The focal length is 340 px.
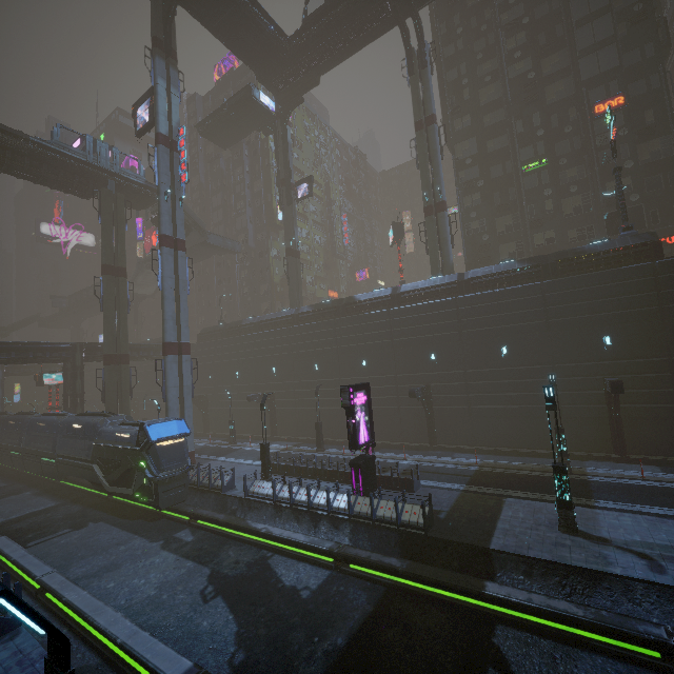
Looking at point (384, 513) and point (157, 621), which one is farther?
point (384, 513)

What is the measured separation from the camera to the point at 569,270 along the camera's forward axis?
23.9 meters

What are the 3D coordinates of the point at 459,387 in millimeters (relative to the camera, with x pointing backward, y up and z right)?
(-27094, -4022, 9864)

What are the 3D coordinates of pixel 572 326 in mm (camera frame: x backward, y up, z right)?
(-23125, 687, 16151)

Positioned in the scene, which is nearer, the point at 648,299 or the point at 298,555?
the point at 298,555

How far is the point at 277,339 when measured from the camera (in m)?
38.1

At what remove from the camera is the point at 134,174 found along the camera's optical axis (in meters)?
38.8

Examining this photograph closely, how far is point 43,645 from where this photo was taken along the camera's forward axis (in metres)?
10.2

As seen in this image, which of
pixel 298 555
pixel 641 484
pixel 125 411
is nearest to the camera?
pixel 298 555

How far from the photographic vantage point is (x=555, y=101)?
3344cm

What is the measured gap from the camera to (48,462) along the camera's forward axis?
90.8ft

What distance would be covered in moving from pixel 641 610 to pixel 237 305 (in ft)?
188

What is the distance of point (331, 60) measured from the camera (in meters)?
37.8

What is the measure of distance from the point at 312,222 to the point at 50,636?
68.4 metres

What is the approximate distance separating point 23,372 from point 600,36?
8698cm

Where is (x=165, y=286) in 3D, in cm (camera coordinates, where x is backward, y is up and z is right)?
(-2758, 409, -1400)

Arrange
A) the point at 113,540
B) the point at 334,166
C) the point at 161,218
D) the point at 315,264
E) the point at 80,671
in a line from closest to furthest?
the point at 80,671, the point at 113,540, the point at 161,218, the point at 315,264, the point at 334,166

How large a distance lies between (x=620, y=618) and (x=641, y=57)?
43644mm

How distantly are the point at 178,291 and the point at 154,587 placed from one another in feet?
70.5

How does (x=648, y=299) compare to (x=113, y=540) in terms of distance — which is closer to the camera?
(x=113, y=540)

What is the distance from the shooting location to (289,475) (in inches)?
899

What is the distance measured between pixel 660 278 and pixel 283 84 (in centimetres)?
4139

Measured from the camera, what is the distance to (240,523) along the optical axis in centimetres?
1691
